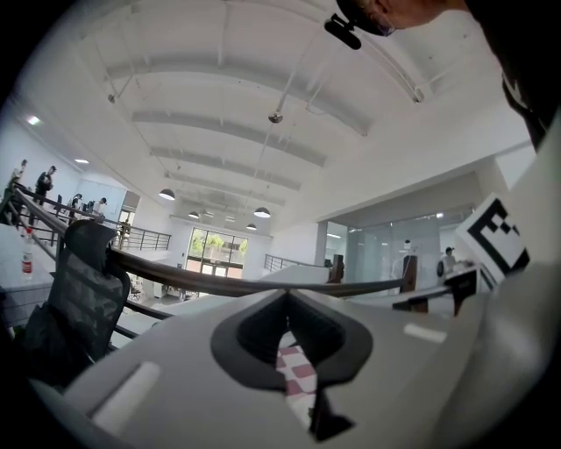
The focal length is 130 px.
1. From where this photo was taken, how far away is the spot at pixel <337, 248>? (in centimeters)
Roughly 424.4 cm.
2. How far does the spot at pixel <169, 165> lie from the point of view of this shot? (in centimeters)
Roughly 354.9 cm.
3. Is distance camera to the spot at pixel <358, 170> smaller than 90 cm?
No.
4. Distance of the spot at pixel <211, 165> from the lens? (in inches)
Roughly 142.8 in.
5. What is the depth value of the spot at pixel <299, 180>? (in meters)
Roughly 4.322 m.
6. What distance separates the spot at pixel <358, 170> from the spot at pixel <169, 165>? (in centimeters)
Roughly 566.6 cm.
